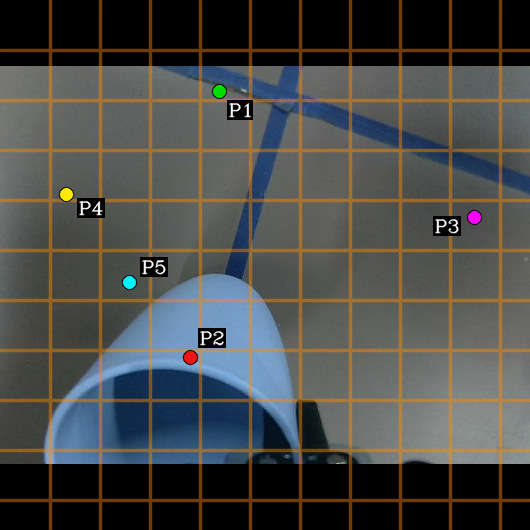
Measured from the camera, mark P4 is eight inches away.
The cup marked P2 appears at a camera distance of five inches.
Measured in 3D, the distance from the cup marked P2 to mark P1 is six inches.
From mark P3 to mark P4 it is nine inches.
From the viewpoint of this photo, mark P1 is nine inches away.
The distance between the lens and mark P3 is ten inches.
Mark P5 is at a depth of nine inches.
